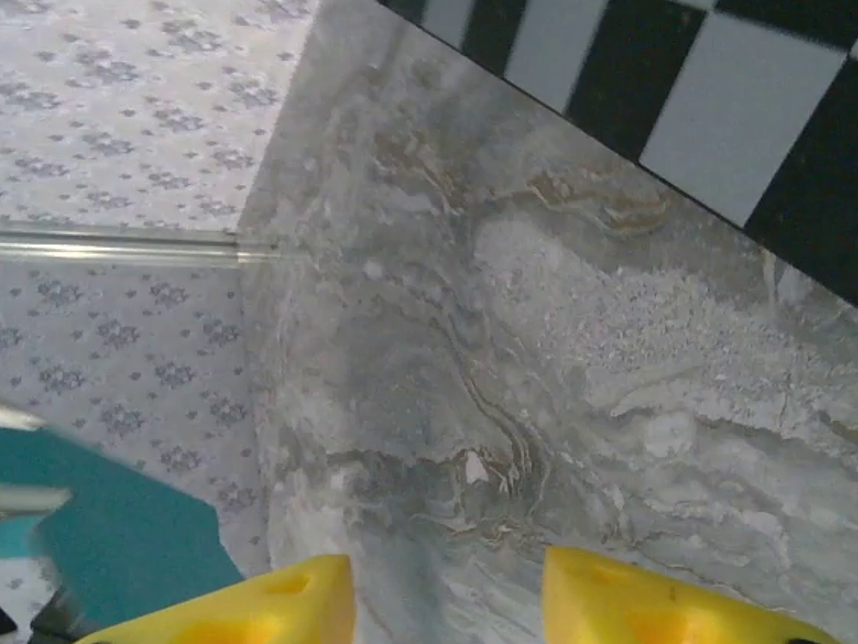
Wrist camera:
The black-and-white checkerboard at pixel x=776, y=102 — how much sideways and how much up or down to line up (centimetres)? Return JSON. Count left and down as positive.
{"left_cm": -7.6, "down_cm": -6.7}
Tell me the distance from the camera to the black-and-white checkerboard. In centimetres, please. Return JSON.
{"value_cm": 13.4}
